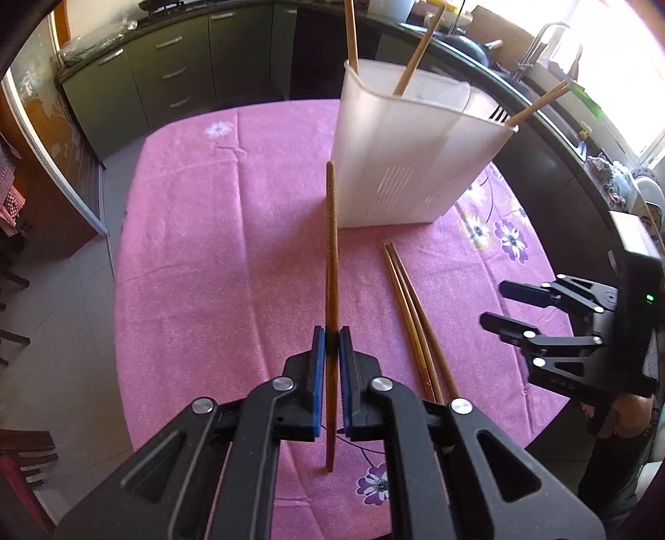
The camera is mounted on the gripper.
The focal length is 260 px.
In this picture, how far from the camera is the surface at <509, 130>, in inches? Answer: about 5.7 inches
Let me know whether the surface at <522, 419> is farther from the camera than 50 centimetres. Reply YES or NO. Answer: NO
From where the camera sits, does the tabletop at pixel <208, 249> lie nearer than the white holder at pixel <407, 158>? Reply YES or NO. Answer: NO
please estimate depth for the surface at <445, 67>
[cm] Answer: about 54.3 centimetres
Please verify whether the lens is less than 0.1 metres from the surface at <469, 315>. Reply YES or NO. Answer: NO
